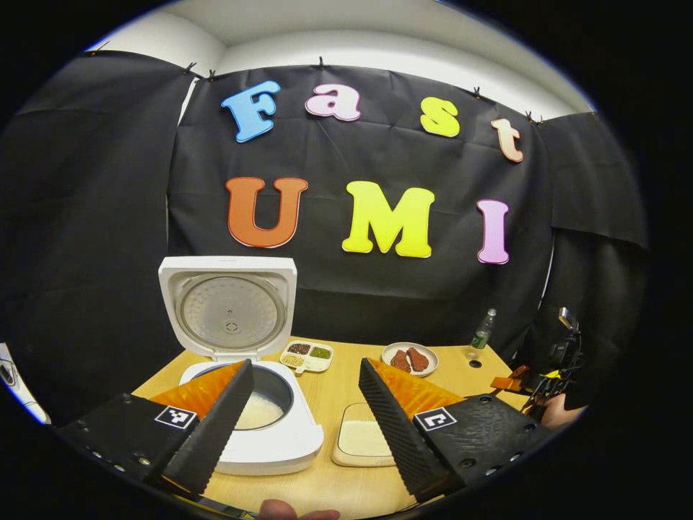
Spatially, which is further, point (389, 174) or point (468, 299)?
point (468, 299)

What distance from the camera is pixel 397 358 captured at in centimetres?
65.5

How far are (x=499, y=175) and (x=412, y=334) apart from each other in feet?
2.75

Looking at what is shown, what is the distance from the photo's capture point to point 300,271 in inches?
32.22

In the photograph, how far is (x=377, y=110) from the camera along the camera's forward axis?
2.369ft

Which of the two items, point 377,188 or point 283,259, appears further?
point 377,188

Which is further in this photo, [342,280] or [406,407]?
[342,280]

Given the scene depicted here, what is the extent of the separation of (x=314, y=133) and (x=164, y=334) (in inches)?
43.87

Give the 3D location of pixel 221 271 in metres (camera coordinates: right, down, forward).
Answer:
(-0.186, 0.020, 0.307)

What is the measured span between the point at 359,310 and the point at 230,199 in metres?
0.68

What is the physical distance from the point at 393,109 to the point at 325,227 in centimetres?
61.6

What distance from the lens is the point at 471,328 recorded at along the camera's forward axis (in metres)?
0.86

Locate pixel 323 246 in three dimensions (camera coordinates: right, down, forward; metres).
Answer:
(-0.080, -0.054, 0.816)

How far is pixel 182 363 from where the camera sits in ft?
1.51

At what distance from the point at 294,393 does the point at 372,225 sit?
25.64 inches

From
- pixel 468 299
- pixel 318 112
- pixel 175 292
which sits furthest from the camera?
pixel 468 299

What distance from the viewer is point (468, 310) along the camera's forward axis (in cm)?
86.6

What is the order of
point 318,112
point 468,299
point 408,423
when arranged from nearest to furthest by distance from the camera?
1. point 408,423
2. point 318,112
3. point 468,299

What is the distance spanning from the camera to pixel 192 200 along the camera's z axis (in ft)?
2.35

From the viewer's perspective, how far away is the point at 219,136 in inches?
27.39

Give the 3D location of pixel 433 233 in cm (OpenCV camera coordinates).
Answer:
(32.9, -11.1, 81.8)

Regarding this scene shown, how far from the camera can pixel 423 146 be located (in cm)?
74.8

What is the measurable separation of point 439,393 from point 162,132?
109.3cm
